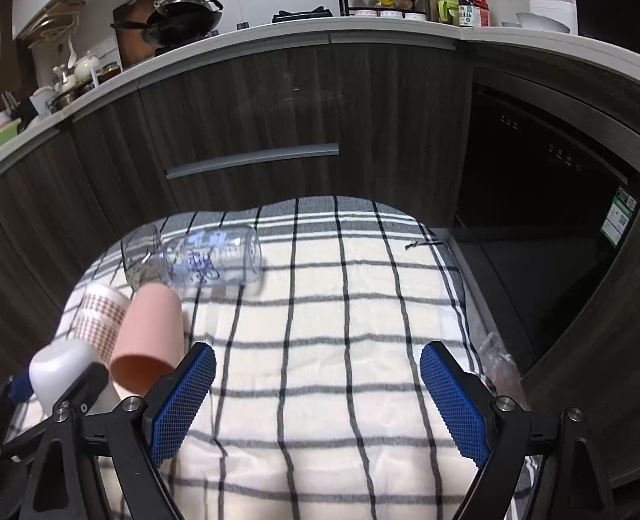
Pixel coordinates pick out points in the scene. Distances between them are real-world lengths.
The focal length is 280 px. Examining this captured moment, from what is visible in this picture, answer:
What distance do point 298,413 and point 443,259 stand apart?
245 millimetres

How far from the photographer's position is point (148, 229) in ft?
1.170

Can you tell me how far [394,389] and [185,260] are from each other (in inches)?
9.72

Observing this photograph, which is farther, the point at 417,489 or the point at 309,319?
the point at 309,319

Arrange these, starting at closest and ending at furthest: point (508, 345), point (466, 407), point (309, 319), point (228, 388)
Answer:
point (466, 407) → point (228, 388) → point (309, 319) → point (508, 345)

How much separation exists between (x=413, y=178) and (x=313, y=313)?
729mm

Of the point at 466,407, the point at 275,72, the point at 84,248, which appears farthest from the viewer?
the point at 84,248

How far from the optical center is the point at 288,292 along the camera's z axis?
1.028 ft

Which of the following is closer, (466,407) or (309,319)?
(466,407)

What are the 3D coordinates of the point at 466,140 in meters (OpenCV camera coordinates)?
(0.449, -0.370, 0.727)

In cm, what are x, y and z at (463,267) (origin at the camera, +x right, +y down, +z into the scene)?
(49.1, 2.4, 87.4)

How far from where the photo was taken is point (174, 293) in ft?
0.893

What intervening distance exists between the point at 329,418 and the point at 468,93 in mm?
867

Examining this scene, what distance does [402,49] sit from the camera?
0.583 meters

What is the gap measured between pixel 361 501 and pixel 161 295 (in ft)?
0.853

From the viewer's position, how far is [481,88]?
0.560 m

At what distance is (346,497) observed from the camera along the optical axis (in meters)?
0.151

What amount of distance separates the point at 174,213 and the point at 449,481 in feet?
3.520

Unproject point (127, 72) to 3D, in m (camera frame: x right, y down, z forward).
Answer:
(-0.578, -0.576, 0.557)

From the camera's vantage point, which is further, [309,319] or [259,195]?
[259,195]

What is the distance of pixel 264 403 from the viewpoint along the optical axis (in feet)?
0.717

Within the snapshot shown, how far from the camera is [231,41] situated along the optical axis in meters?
0.554

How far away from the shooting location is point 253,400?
0.724ft
